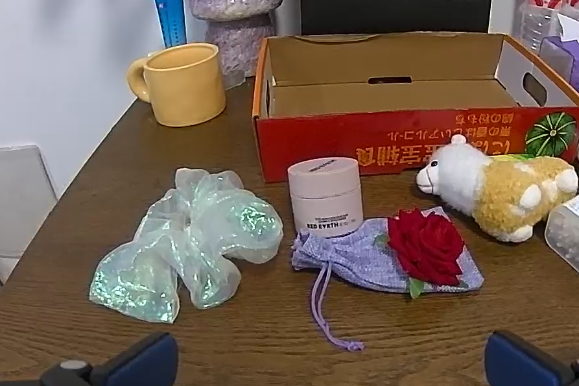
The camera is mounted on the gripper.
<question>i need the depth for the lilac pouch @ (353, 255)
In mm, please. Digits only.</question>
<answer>349</answer>
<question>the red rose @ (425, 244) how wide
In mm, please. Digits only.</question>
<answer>54</answer>
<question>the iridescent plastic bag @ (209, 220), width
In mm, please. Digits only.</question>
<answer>125</answer>
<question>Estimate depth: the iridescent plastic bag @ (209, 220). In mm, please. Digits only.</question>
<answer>342</answer>
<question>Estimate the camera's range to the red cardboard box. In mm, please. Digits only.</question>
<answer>640</answer>
